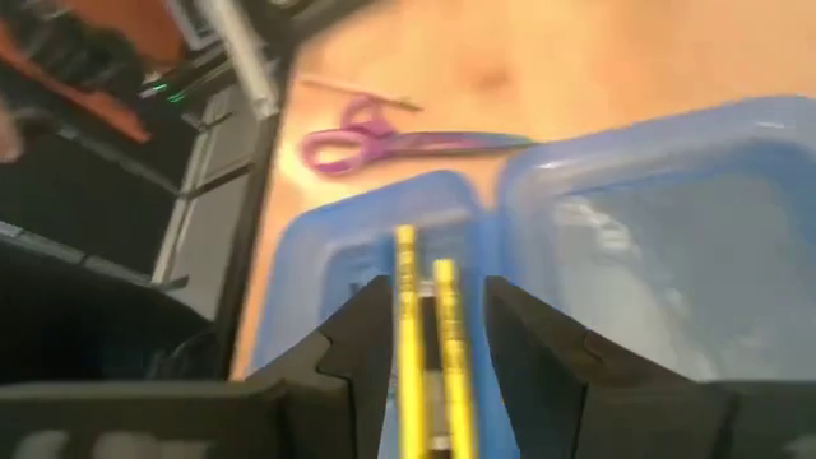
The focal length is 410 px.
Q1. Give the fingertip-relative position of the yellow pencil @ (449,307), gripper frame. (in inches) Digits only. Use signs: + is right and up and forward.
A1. [+0.4, -2.2, +3.5]

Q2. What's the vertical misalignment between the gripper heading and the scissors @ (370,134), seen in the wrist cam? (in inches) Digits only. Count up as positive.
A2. +0.5

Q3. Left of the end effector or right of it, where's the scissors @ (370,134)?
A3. left

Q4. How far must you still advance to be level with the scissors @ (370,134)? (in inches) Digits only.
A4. 9.1

